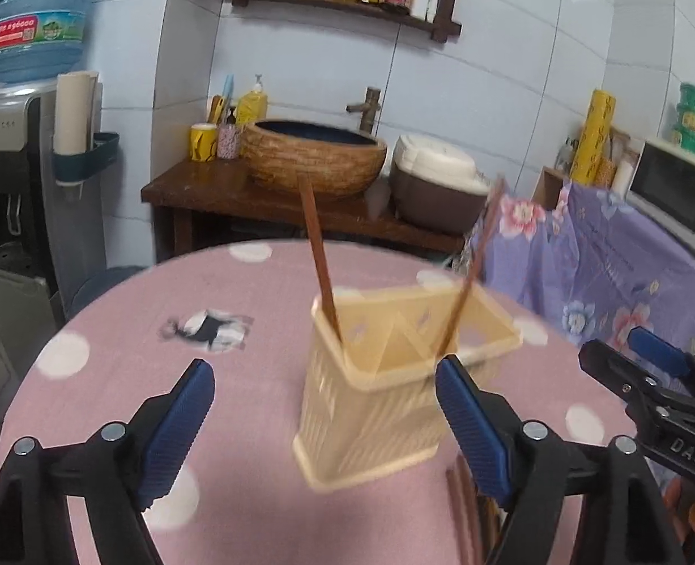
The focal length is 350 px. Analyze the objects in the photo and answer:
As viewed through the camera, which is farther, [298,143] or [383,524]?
[298,143]

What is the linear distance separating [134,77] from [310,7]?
608 mm

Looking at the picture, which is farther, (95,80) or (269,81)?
(269,81)

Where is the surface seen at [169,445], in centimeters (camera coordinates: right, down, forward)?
(-4.5, 4.3, 7.4)

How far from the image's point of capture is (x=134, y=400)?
0.272m

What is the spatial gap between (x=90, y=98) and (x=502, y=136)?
4.140 ft

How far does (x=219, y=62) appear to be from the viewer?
3.015 ft

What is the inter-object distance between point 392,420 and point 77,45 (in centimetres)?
90.9

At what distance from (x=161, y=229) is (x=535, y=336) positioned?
0.910m

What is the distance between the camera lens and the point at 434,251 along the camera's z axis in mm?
845

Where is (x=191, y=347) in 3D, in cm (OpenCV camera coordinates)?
(-16.9, 7.3, 35.0)

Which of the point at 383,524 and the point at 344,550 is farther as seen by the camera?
the point at 383,524

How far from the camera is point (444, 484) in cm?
27.4

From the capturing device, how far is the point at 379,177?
1.073 meters

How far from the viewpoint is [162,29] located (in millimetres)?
547

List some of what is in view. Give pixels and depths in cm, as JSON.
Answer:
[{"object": "cream utensil holder", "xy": [380, 398], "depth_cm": 18.3}, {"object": "round tabletop", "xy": [248, 417], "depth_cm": 29.8}]

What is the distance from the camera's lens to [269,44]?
90.6 cm

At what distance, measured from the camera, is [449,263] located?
849 millimetres
